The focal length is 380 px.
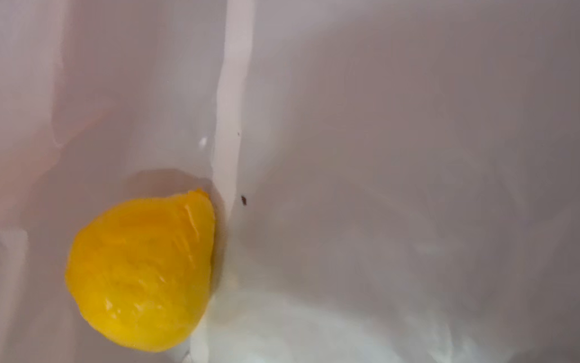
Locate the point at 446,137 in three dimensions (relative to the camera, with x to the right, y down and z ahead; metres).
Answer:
(0.043, -0.011, 0.104)

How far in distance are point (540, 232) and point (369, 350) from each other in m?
0.058

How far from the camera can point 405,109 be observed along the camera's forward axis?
0.111 m

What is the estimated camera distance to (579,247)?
0.088m

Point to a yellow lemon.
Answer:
[141,274]

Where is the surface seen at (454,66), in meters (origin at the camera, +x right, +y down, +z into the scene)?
(0.044, -0.028, 0.102)

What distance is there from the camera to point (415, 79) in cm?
10.8

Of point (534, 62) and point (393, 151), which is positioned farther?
point (393, 151)

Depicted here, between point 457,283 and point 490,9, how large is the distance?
6.7 cm

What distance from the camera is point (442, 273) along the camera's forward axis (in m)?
0.106

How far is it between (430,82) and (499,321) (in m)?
0.063

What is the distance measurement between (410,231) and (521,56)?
0.164 ft

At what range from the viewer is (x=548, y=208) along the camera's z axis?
0.091m

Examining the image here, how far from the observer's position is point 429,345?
108 millimetres

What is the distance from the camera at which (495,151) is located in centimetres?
9.7

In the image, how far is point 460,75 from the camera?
10.2 centimetres
